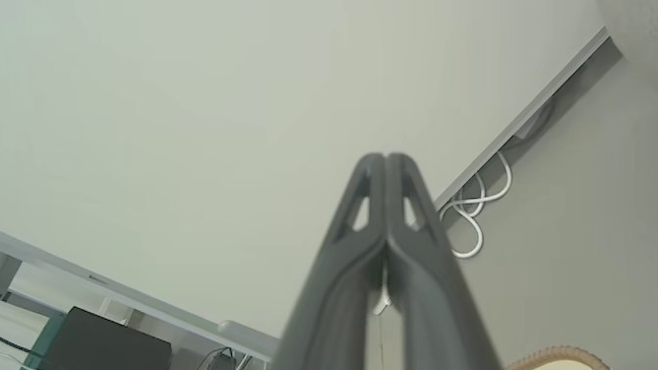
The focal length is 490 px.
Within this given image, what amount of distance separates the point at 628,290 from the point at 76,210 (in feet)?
2.859

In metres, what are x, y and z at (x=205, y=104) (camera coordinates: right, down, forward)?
(-0.193, -0.127, 0.773)

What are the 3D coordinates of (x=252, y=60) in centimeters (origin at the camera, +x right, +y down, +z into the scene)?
(-11.6, -18.8, 73.1)

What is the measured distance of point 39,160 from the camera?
2.740 feet

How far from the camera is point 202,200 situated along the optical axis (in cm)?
88.0

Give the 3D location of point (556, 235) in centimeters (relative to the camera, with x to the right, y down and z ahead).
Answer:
(34.0, 7.8, 69.8)

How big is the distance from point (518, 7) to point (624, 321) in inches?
17.87

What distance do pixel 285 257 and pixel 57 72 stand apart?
0.490 metres

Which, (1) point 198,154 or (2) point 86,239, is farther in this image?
(2) point 86,239

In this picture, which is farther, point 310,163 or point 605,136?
point 310,163

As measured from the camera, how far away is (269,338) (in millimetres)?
1086

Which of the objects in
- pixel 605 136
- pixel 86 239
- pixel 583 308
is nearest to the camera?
pixel 583 308

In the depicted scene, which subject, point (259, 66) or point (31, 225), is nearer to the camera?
point (259, 66)

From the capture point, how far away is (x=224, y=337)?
1066mm

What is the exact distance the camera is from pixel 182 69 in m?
0.741

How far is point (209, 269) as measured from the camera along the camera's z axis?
38.39 inches

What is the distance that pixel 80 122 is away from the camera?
31.27 inches

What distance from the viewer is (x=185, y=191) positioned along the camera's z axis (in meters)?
0.868

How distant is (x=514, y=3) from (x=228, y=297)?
0.769 metres

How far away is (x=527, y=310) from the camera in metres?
0.685

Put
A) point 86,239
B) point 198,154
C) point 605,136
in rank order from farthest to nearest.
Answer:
point 86,239 > point 198,154 > point 605,136

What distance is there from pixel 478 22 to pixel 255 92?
360mm

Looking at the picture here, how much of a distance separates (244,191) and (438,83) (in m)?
0.382
